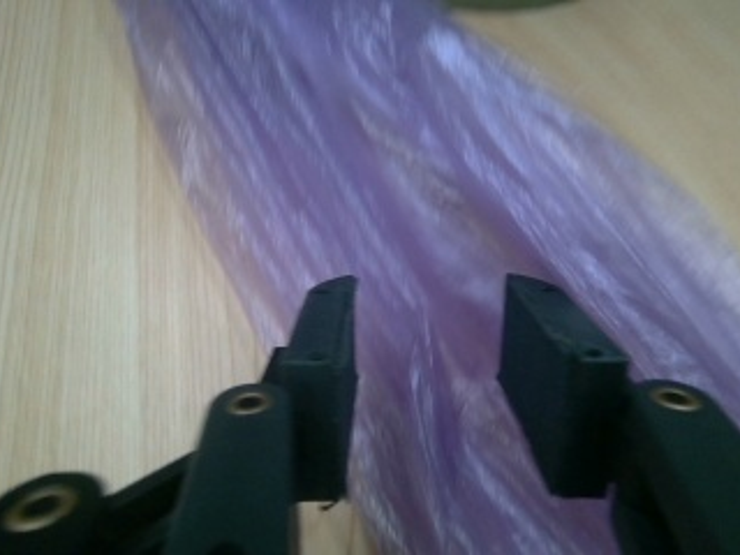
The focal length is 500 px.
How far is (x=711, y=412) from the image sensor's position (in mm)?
61

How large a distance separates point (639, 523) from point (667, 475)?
1.2 cm

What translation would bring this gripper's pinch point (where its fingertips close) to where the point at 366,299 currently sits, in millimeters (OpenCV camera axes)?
(-13, -1, 15)

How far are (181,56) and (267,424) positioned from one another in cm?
17.1

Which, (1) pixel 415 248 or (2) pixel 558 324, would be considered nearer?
(2) pixel 558 324

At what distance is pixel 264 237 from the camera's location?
141mm

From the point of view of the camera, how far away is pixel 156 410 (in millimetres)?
124

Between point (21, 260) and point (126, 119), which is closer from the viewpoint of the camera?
point (21, 260)

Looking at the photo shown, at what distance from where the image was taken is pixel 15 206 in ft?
0.504

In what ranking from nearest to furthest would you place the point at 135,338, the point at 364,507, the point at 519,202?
the point at 364,507
the point at 135,338
the point at 519,202

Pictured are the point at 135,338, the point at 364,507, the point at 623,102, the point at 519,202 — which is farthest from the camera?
the point at 623,102

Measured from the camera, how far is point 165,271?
0.144 metres

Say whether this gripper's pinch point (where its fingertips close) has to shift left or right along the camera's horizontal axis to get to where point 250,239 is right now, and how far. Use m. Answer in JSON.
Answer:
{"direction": "left", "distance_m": 0.046}

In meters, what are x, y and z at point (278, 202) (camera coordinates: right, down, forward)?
(-0.027, -0.023, 0.152)

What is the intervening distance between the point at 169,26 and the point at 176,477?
189 mm

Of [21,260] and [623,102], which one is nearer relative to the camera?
[21,260]

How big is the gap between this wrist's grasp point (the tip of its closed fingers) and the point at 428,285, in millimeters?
17

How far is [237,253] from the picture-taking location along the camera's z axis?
14.8cm

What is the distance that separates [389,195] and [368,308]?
44 mm

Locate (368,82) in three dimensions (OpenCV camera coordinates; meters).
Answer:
(0.000, -0.071, 0.183)

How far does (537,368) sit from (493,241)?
0.229 ft

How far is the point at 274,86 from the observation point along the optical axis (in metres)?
0.183

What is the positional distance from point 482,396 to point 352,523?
0.132 feet

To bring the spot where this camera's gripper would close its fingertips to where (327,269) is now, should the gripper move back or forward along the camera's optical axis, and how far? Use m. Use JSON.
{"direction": "forward", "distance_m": 0.022}

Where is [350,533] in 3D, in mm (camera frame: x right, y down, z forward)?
(-4, 56, 110)

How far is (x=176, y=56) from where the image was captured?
188 mm

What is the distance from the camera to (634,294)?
0.140 metres
